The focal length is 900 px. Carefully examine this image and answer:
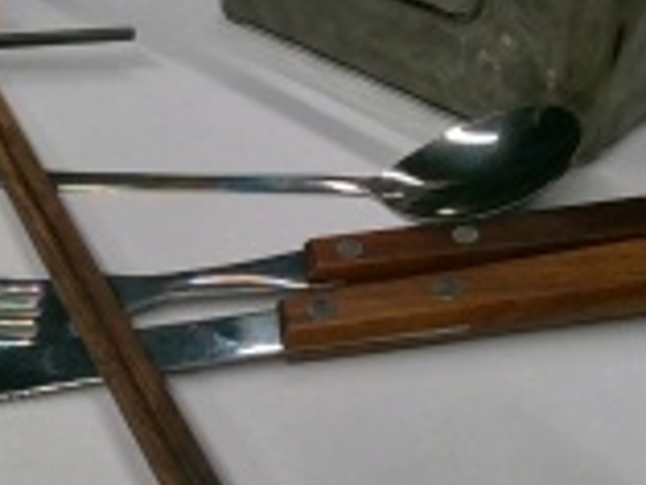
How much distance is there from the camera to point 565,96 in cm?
23.3

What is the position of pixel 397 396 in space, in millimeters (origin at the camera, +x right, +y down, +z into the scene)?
(15, 32, 188)

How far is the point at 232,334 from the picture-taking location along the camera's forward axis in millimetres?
196

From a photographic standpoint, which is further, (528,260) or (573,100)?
(573,100)

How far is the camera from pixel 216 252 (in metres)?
0.224

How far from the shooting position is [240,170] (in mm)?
250

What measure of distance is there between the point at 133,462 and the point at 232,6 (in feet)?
0.613

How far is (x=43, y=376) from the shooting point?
191 mm

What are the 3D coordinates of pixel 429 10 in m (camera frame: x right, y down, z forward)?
(0.027, -0.061, 0.248)

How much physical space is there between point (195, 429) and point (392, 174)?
90 millimetres

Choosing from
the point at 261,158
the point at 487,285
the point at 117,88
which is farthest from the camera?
the point at 117,88

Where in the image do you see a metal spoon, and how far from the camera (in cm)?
[298,178], 24.3 cm

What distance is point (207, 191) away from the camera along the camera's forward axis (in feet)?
0.800

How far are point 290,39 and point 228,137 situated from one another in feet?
0.178

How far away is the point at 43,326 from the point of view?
203 mm

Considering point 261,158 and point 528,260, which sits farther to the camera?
point 261,158

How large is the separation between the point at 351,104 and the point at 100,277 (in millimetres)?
100

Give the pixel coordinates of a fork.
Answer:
(236, 285)

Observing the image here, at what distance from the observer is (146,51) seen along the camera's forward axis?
0.306m
